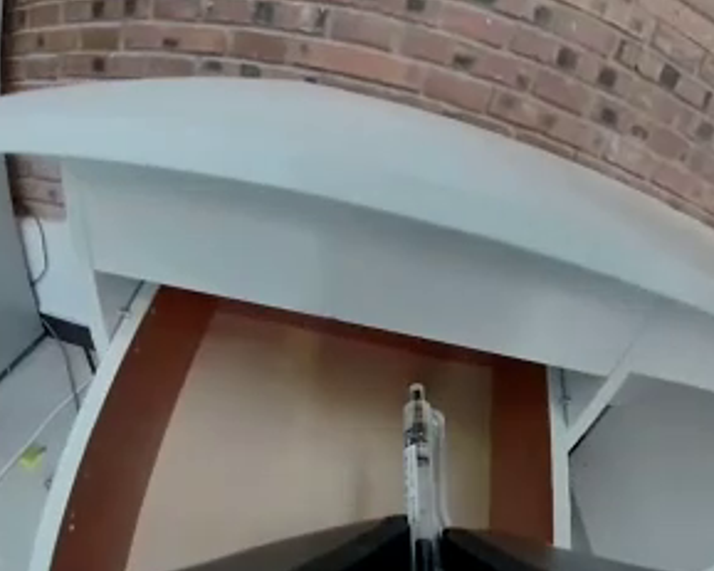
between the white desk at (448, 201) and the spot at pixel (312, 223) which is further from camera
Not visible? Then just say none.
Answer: the spot at pixel (312, 223)
